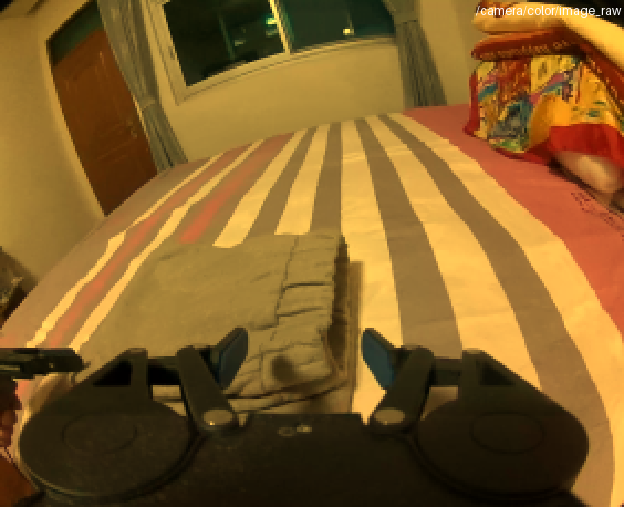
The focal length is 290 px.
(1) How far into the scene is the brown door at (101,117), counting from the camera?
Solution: 5.7 ft
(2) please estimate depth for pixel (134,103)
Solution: 5.3 ft
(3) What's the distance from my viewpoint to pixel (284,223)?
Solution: 1.5 ft
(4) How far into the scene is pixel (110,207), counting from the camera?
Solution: 7.3 ft
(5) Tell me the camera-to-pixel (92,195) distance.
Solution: 7.1 ft
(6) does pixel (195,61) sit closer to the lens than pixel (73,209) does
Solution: yep
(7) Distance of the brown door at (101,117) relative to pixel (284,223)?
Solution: 8.0 ft
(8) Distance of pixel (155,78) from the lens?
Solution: 5.2 ft
